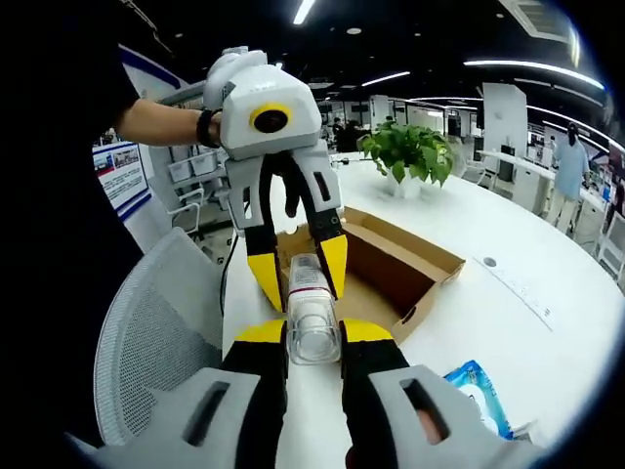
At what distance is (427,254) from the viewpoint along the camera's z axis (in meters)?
0.402

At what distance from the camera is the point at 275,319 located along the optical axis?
32.8cm

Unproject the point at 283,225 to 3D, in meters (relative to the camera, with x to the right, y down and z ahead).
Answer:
(-0.093, -0.018, 0.640)

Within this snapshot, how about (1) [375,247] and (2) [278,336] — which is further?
(1) [375,247]

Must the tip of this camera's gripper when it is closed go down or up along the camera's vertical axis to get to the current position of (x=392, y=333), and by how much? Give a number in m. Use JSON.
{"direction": "down", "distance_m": 0.062}

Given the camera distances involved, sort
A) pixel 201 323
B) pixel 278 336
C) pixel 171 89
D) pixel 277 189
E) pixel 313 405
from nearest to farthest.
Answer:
pixel 278 336 → pixel 313 405 → pixel 201 323 → pixel 277 189 → pixel 171 89

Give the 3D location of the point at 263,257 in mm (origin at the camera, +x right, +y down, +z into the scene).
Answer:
(-36, 19, 145)

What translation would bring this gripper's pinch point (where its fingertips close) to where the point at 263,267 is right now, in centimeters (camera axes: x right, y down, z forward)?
(-4.8, -2.9, 1.7)

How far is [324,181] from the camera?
15.9cm

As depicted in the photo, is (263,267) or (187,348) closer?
(263,267)

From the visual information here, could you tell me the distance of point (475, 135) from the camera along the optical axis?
369.6 centimetres

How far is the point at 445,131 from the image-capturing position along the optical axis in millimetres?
4449

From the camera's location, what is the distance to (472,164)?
91.11 inches

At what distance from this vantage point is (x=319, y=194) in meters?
0.157

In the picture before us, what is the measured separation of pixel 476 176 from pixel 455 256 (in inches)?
110.33

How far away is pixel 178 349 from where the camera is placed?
0.224 m

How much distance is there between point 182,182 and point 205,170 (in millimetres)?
325

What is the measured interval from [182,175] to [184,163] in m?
0.148

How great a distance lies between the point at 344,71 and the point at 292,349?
19.375 ft

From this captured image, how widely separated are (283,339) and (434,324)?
0.296 metres

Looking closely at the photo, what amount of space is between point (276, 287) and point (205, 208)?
2.069 meters

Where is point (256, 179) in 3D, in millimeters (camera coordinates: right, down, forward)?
(-45, -41, 154)

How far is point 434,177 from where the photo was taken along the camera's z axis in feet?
2.049

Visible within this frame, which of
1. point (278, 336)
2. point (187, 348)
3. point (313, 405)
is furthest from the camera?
point (187, 348)

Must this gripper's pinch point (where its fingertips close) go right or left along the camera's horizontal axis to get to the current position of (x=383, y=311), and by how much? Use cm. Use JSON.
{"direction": "right", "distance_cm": 10.6}

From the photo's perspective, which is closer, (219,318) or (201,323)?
(201,323)

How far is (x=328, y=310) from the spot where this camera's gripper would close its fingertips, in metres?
0.019
